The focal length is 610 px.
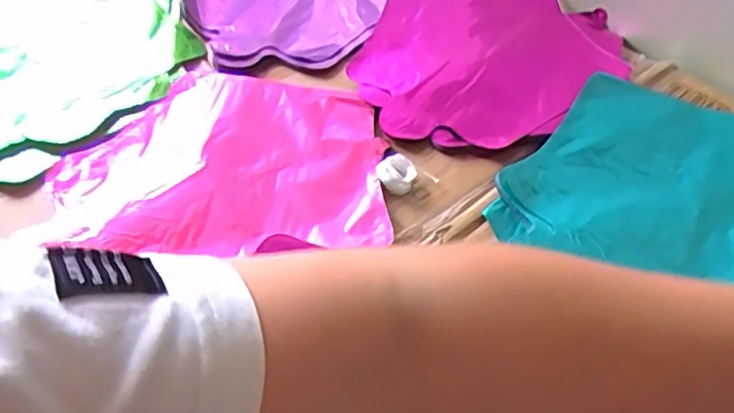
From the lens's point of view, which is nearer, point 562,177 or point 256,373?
point 256,373

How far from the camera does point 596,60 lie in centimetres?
55.1

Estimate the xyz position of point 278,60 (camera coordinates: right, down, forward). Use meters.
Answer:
(-0.081, -0.133, 0.559)

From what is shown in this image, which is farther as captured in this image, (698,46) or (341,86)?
(698,46)

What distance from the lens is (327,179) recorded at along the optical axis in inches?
18.15

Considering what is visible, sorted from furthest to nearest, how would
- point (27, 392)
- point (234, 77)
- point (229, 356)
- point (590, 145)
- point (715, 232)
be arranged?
point (234, 77) > point (590, 145) > point (715, 232) > point (229, 356) > point (27, 392)

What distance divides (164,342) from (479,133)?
372mm

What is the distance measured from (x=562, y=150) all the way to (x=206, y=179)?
0.276m

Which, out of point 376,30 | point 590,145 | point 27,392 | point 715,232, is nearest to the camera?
point 27,392

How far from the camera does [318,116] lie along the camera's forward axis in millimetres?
501

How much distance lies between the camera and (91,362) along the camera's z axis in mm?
160

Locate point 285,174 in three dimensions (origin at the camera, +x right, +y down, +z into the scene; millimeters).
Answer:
(-62, -24, 465)

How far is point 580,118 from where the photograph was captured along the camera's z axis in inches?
19.84

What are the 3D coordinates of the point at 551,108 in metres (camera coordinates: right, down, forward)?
(0.156, -0.083, 0.514)

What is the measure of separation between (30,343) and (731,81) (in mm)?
621

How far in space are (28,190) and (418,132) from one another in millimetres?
307

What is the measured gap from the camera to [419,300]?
0.214 m

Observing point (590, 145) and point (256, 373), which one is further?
point (590, 145)

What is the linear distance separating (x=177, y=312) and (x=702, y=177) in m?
0.430

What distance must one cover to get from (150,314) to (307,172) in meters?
0.297

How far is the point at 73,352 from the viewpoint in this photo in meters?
0.160

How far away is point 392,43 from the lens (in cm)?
58.3

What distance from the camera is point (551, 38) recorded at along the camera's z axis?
0.583m
